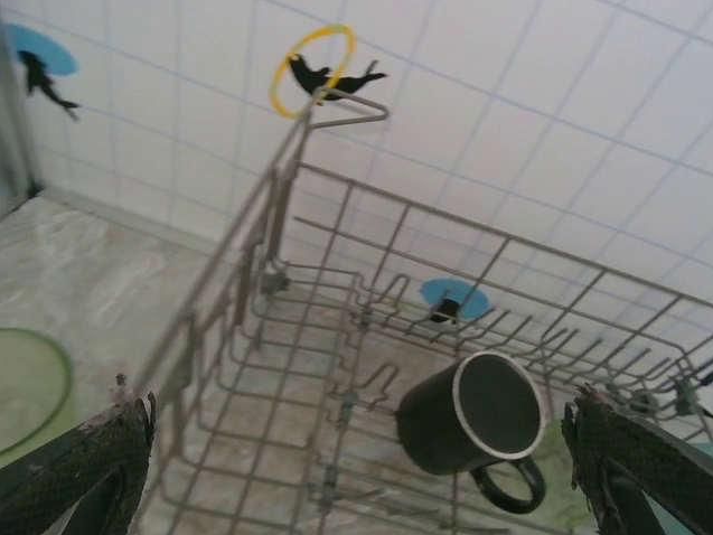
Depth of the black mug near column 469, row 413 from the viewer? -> 316 millimeters
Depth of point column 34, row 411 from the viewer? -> 248 millimeters
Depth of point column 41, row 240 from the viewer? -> 485 millimeters
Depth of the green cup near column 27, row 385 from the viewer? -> 262 millimeters
